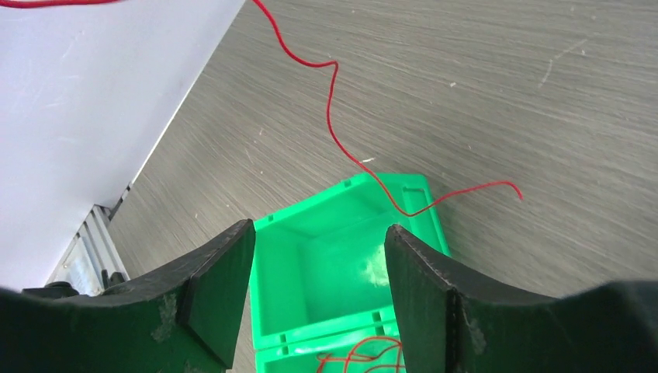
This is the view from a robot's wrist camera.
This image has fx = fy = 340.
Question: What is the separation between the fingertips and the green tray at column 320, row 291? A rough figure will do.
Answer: 23 cm.

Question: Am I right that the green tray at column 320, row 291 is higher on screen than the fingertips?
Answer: No.

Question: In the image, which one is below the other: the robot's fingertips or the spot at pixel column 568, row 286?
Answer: The spot at pixel column 568, row 286.

